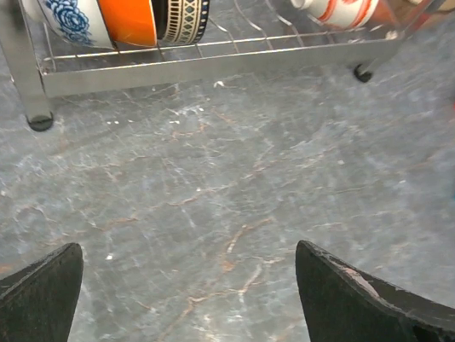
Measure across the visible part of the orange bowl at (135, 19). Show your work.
Physical size ≈ 3.7 cm
Opposite edges: (106, 23), (154, 23)
Apparent size = 154 − 106 = 48 px
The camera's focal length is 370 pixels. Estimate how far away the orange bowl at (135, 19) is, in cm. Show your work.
Depth = focal length × physical size ÷ apparent size = 370 × 3.7 ÷ 48 = 28.5 cm
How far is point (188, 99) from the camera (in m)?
0.386
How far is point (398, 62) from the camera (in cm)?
47.8
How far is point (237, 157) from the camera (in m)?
0.378
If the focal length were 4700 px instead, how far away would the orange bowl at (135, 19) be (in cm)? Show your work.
Depth = focal length × physical size ÷ apparent size = 4700 × 3.7 ÷ 48 = 362.3 cm
